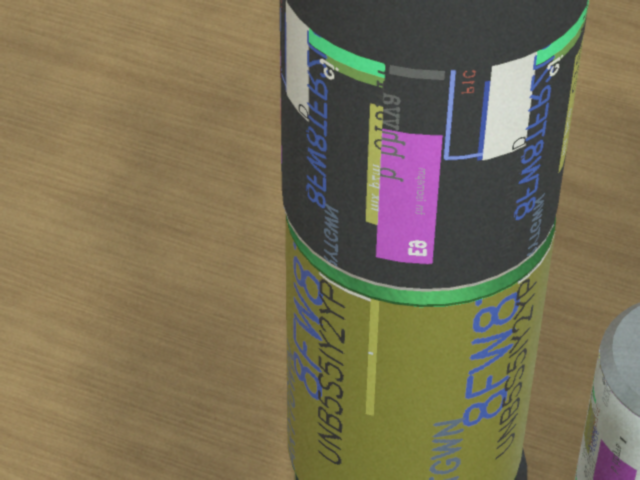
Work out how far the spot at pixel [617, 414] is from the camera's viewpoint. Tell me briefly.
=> 0.585 meters.
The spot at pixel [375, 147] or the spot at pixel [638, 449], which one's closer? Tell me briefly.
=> It's the spot at pixel [375, 147].
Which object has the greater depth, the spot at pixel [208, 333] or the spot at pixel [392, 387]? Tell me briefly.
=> The spot at pixel [208, 333].
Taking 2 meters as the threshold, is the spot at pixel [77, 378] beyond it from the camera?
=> No.
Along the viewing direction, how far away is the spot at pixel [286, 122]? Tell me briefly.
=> About 0.416 meters.
